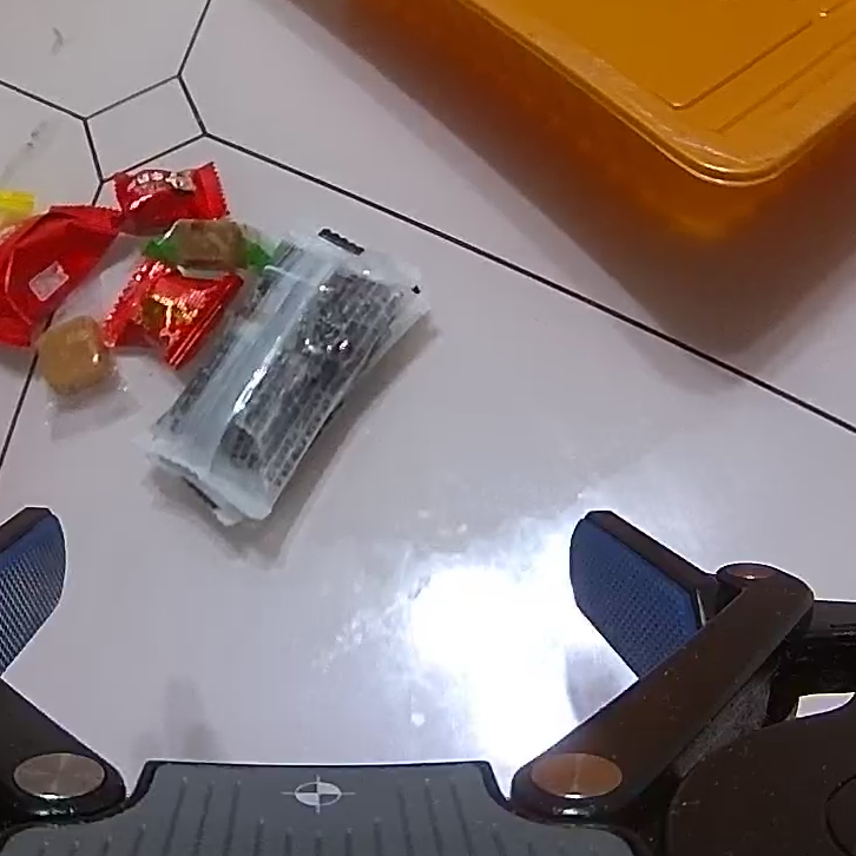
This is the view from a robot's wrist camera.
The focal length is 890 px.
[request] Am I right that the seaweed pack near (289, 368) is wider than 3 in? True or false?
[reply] false
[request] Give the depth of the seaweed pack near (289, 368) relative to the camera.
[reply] The camera is 9.5 in from the seaweed pack near (289, 368).
